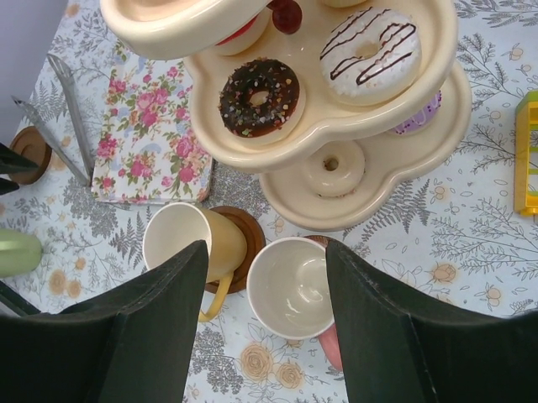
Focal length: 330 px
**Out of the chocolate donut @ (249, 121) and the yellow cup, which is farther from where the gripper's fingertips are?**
The yellow cup.

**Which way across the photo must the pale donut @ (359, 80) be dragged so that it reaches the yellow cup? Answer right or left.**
Left.

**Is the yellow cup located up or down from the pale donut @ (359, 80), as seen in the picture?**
Down.

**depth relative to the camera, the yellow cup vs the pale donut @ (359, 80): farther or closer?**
Farther.

